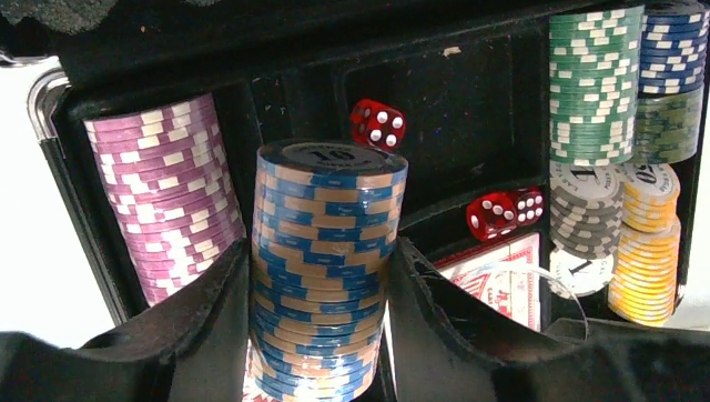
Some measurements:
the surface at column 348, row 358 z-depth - 12.2 cm.
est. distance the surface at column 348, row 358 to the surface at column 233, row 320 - 4.2 cm.
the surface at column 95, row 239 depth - 15.1 cm.
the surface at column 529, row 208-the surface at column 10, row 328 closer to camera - The surface at column 10, row 328.
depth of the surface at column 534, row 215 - 23.8 cm.
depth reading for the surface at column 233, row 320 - 9.1 cm.
